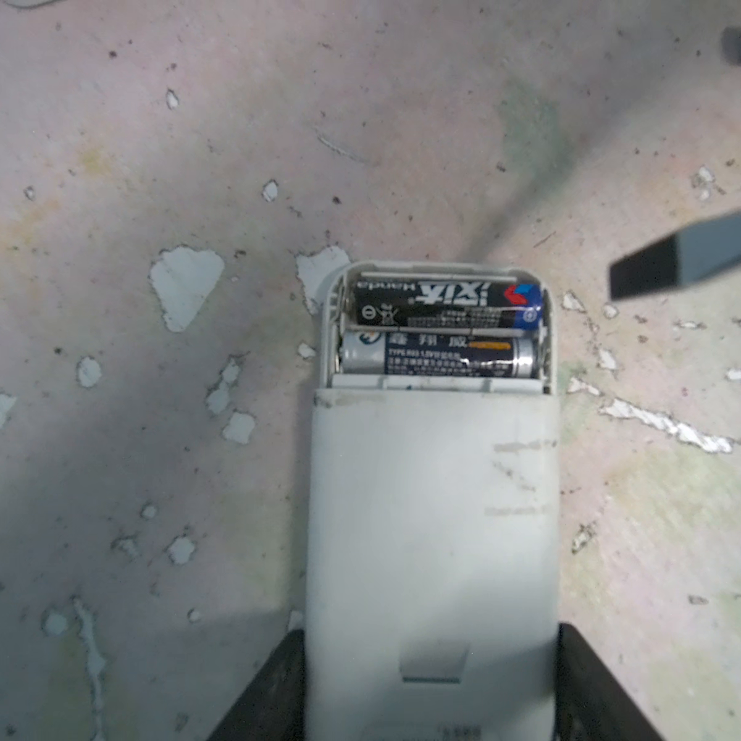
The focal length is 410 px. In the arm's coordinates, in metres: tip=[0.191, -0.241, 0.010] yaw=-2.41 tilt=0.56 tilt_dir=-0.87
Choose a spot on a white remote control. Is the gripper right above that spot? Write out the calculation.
White remote control: pixel (431, 513)
Spot straight below the gripper: (423, 646)
Gap right in the image ~ 0.001 m
Gap up in the image ~ 0.028 m
Image right, in the arm's axes = (cos(yaw), sin(yaw)) = (cos(-2.41), sin(-2.41)) = (-0.744, -0.668)
Image up, in the arm's axes = (-sin(yaw), cos(yaw)) = (0.668, -0.744)
Move = gap right * image right + gap up * image up = 0.001 * (-0.744, -0.668) + 0.028 * (0.668, -0.744) = (0.018, -0.021) m
Target = tip + move = (0.191, -0.241) + (0.018, -0.021) = (0.209, -0.262) m
Distance to move = sqrt(0.018**2 + (-0.021)**2) = 0.028 m
Lined up (within 0.02 m)? 0.028 >= 0.02, so no
